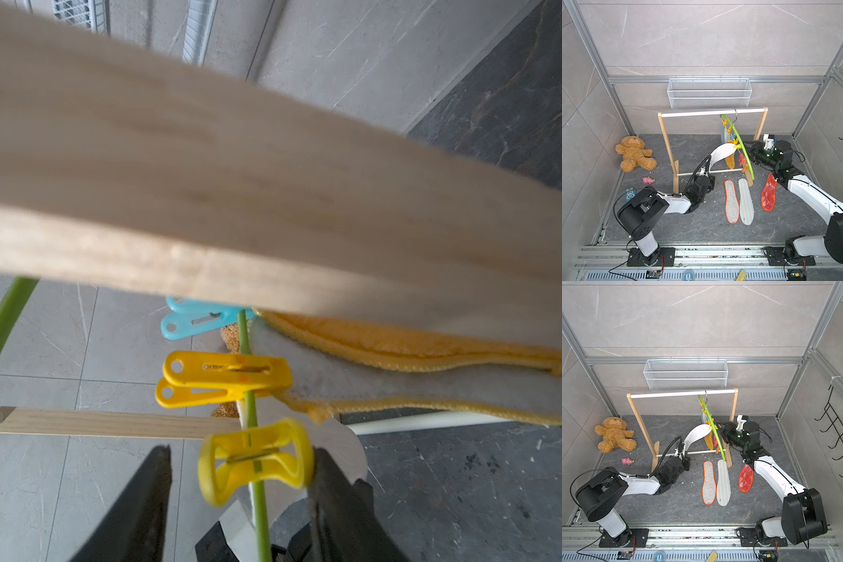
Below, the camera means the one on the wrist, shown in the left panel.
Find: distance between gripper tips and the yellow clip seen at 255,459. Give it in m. 0.019 m in a straight line.
